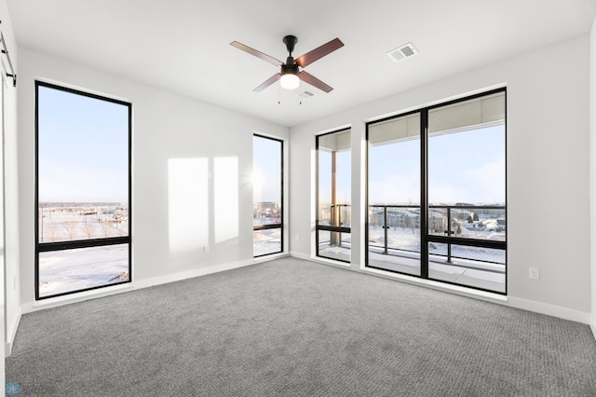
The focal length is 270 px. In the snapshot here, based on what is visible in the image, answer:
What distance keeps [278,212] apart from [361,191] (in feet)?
6.18

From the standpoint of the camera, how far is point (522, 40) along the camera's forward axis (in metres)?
2.70

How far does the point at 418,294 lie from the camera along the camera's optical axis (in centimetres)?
344

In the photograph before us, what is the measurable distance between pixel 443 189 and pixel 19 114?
519 cm

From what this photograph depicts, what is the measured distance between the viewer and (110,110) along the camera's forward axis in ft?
11.6

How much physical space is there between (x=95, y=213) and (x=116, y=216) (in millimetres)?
231

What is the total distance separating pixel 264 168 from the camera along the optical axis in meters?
5.38

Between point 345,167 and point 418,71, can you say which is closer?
point 418,71

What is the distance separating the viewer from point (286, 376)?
1828 millimetres

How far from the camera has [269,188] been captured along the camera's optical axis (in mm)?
5457

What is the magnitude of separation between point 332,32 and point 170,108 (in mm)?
2599

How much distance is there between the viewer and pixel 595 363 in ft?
6.37

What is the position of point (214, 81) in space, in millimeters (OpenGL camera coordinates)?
(-1110, 1557, -3619)

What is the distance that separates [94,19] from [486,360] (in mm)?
4237

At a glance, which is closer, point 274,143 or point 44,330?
point 44,330

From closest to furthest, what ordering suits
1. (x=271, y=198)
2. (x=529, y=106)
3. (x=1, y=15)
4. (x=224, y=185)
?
1. (x=1, y=15)
2. (x=529, y=106)
3. (x=224, y=185)
4. (x=271, y=198)

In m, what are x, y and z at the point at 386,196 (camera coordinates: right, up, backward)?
(1.50, 0.04, -4.58)

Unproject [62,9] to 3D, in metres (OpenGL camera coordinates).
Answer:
(-1.97, 1.58, -2.28)

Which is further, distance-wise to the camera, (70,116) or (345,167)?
(345,167)

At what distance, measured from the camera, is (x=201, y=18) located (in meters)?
2.39

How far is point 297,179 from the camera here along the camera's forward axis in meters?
5.55

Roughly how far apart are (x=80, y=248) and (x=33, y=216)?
1.90 ft

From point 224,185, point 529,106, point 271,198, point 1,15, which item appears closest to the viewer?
point 1,15
